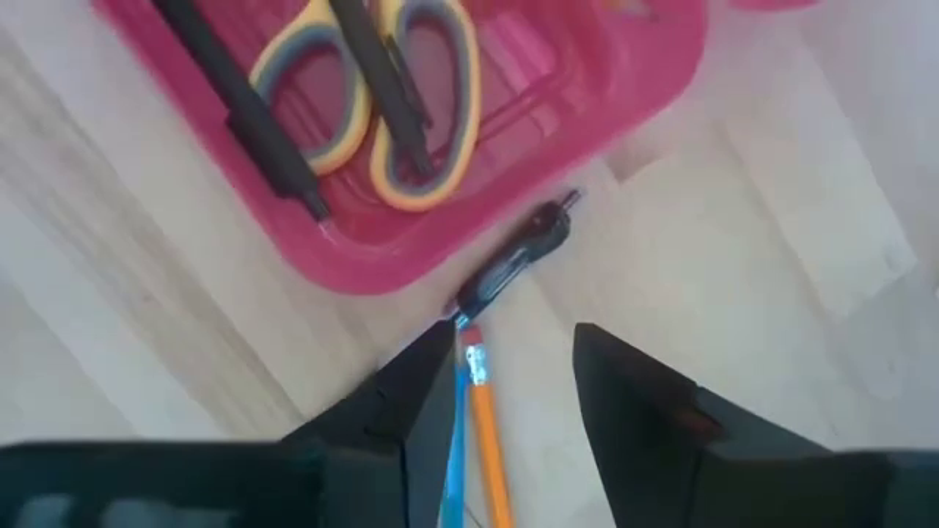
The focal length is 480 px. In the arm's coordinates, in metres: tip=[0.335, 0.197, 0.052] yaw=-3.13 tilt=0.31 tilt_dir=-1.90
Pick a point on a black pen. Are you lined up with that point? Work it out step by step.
Black pen: at (506, 267)
Spot straight below the gripper: (480, 305)
Gap right in the picture: about 0.009 m
Gap up in the picture: about 0.013 m
Picture right, in the arm's axes = (cos(yaw), sin(yaw)) = (cos(-3.13), sin(-3.13)) = (-1.000, -0.012)
Picture up, in the arm's axes = (-sin(yaw), cos(yaw)) = (0.012, -1.000)
Move = gap right * picture right + gap up * picture up = 0.009 * (-1.000, -0.012) + 0.013 * (0.012, -1.000) = (-0.009, -0.013) m
New position = tip + move = (0.335, 0.197) + (-0.009, -0.013) = (0.326, 0.184) m
Distance to move = sqrt((-0.009)^2 + (-0.013)^2) = 0.016 m
Lined up (within 0.02 m)? 0.016 < 0.02, so yes
